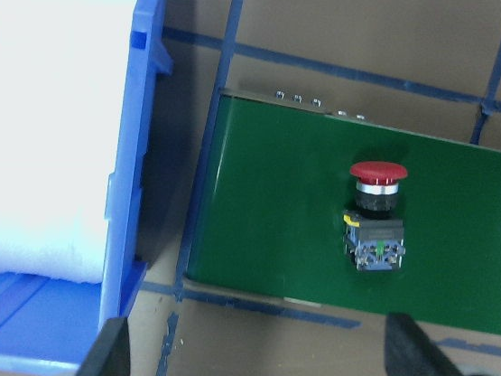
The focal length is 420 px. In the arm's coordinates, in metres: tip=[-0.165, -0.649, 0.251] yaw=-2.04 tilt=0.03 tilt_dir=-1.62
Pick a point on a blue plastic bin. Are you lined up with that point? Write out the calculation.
Blue plastic bin: pixel (26, 323)
Spot straight below the gripper: (232, 228)
Error right in the picture ≈ -0.153 m
Error up in the picture ≈ -0.063 m
Picture right, in the arm's axes = (cos(yaw), sin(yaw)) = (cos(-2.04), sin(-2.04)) = (-0.452, -0.892)
Picture up, in the arm's axes = (-sin(yaw), cos(yaw)) = (0.892, -0.452)
Move = error right * picture right + error up * picture up = -0.153 * (-0.452, -0.892) + (-0.063) * (0.892, -0.452) = (0.013, 0.165) m
New position = tip + move = (-0.165, -0.649) + (0.013, 0.165) = (-0.152, -0.484) m
Distance to move = sqrt(0.013^2 + 0.165^2) = 0.166 m
Lined up (within 0.02 m)? 0.166 >= 0.02, so no
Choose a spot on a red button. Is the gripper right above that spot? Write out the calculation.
Red button: pixel (372, 173)
Spot straight below the gripper: (232, 228)
Error right in the picture ≈ 0.103 m
Error up in the picture ≈ 0.042 m
Picture right, in the arm's axes = (cos(yaw), sin(yaw)) = (cos(-2.04), sin(-2.04)) = (-0.452, -0.892)
Picture up, in the arm's axes = (-sin(yaw), cos(yaw)) = (0.892, -0.452)
Move = error right * picture right + error up * picture up = 0.103 * (-0.452, -0.892) + 0.042 * (0.892, -0.452) = (-0.009, -0.111) m
New position = tip + move = (-0.165, -0.649) + (-0.009, -0.111) = (-0.174, -0.760) m
Distance to move = sqrt((-0.009)^2 + (-0.111)^2) = 0.111 m
Lined up (within 0.02 m)? 0.111 >= 0.02, so no
